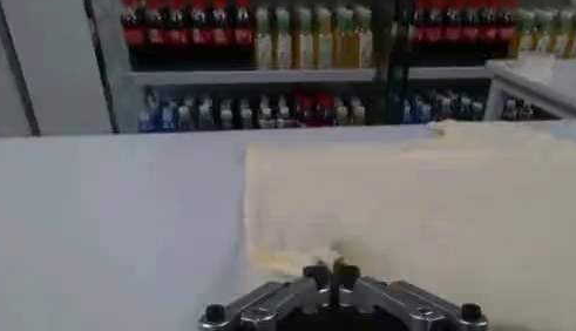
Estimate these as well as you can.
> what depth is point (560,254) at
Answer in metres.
0.363m.
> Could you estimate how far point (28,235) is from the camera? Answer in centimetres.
41.1cm.
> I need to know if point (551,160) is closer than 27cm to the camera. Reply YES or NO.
NO.
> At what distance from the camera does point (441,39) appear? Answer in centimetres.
140.7cm.
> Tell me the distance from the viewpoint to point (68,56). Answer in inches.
76.6in.
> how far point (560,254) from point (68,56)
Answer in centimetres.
215.8cm.
